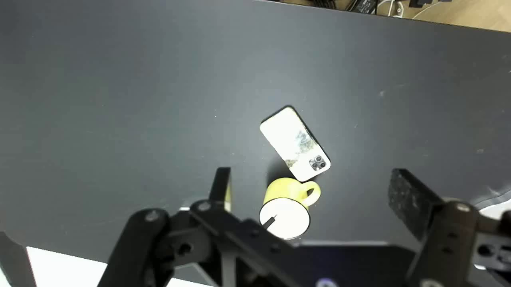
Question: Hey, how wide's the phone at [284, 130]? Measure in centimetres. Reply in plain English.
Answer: For the phone at [284, 130], the width is 7.3 centimetres.

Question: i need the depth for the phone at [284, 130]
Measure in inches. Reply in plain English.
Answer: The camera is separated from the phone at [284, 130] by 21.9 inches.

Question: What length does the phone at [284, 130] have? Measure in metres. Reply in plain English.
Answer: At full length, the phone at [284, 130] measures close to 0.150 metres.

